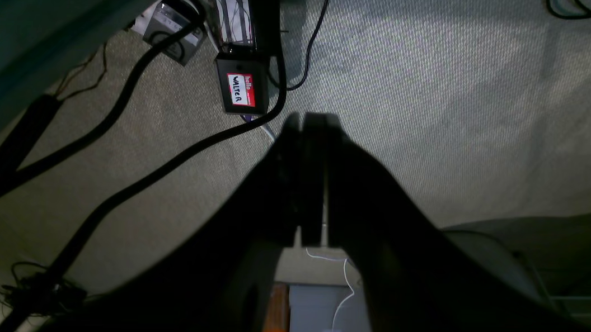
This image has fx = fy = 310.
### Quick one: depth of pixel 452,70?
Around 616 millimeters

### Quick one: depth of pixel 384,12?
Around 549 millimeters

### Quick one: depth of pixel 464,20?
Around 548 millimeters

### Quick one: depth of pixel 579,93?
Around 623 millimeters

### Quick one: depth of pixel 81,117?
Around 756 millimeters

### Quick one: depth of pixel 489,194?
Around 856 millimeters

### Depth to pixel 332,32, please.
Around 583 millimeters

